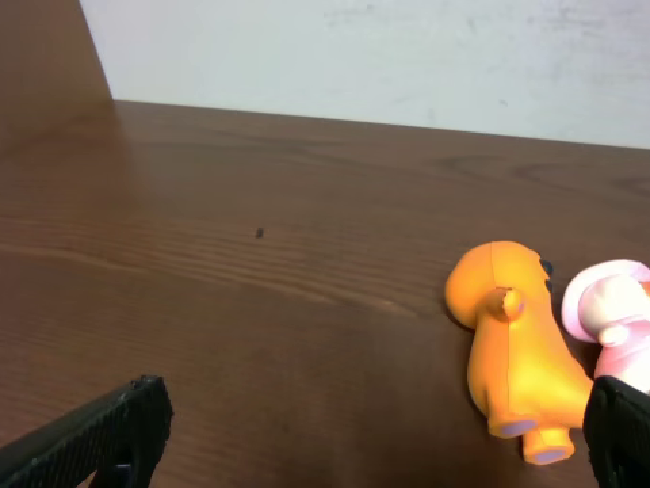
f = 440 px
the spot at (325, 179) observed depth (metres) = 0.490
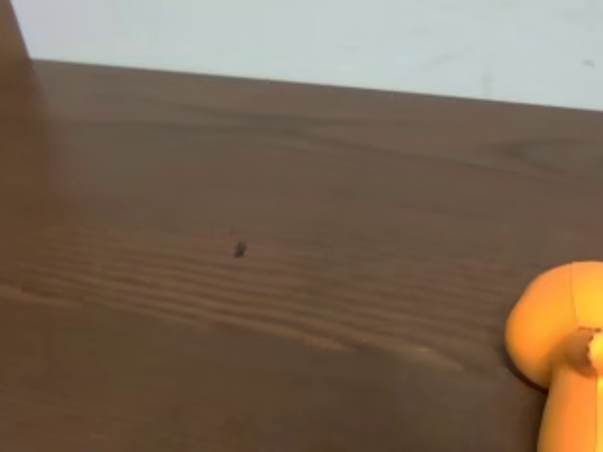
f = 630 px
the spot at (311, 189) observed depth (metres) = 0.475
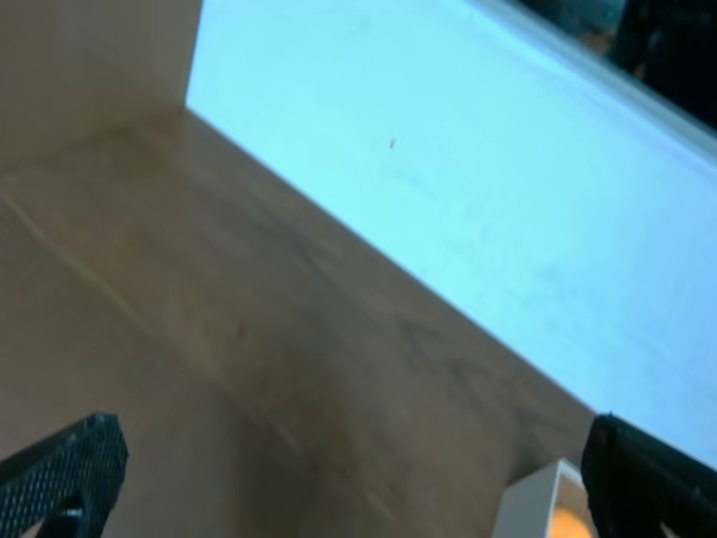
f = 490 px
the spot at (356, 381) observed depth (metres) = 0.604
